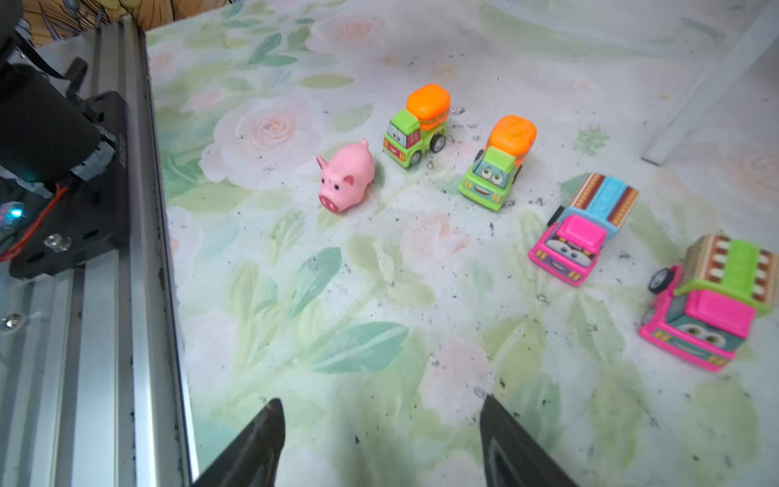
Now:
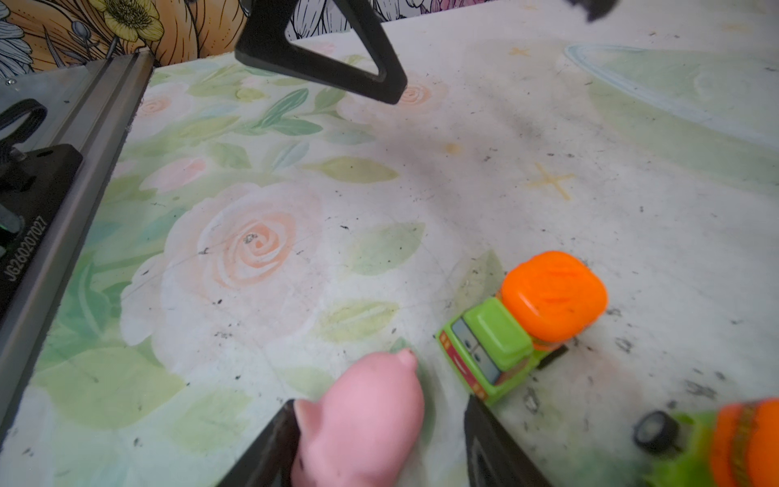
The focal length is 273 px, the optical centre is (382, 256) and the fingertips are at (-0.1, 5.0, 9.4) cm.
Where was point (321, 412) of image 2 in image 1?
[331, 162]
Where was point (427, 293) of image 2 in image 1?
[377, 134]
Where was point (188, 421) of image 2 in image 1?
[263, 201]
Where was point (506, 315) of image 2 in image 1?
[408, 113]
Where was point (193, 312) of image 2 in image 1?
[246, 163]
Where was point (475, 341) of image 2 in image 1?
[396, 129]
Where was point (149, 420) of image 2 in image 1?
[242, 205]
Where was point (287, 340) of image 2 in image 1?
[304, 165]
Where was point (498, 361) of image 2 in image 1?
[405, 132]
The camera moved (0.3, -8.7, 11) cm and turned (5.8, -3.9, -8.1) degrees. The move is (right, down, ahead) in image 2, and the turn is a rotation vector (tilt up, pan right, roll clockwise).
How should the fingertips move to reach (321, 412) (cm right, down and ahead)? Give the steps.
Same point in image 1: (331, 162)
Lens distortion: small, but non-square pixels can throw off triangulation
Depth ≈ 8.1 cm
Right of the camera ≈ -1.8 cm
Down from the camera ≈ 4.3 cm
Offset = (right, down, depth) − fingertips = (-1.8, 4.3, 8.1) − (-0.1, 5.0, 9.4) = (-1.7, -0.7, -1.3) cm
Would closing now pinch that exact spot? maybe
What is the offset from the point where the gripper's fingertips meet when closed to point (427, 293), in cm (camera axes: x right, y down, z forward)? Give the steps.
Same point in image 1: (377, 134)
Lens distortion: small, but non-square pixels can throw off triangulation
Depth ≈ 12.7 cm
Right of the camera = (x − centre x) × depth ÷ focal length = (427 − 382) × 12.7 ÷ 273 = 2.1 cm
Down from the camera = (y − centre y) × depth ÷ focal length = (293 − 256) × 12.7 ÷ 273 = 1.7 cm
Offset = (right, down, depth) − fingertips = (2.1, 1.7, 12.7) − (-0.1, 5.0, 9.4) = (2.2, -3.3, 3.3) cm
Would closing now pinch that exact spot? no
